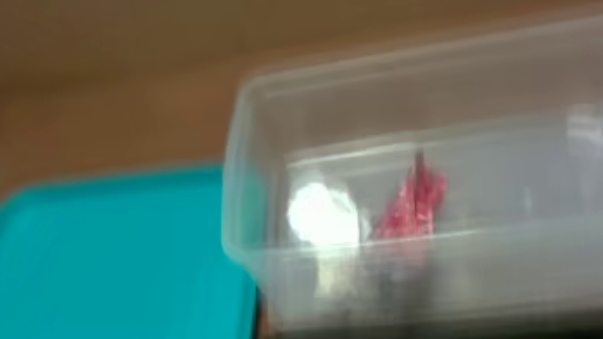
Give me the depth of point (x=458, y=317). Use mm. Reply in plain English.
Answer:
It's about 397 mm away.
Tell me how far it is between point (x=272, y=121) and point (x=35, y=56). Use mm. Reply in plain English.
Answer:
About 404 mm, straight-line.
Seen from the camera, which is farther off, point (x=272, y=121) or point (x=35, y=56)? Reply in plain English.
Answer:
Point (x=35, y=56) is further away.
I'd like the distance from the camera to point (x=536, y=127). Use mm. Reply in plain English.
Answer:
Its depth is about 503 mm.
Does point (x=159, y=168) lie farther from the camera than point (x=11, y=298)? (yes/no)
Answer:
yes
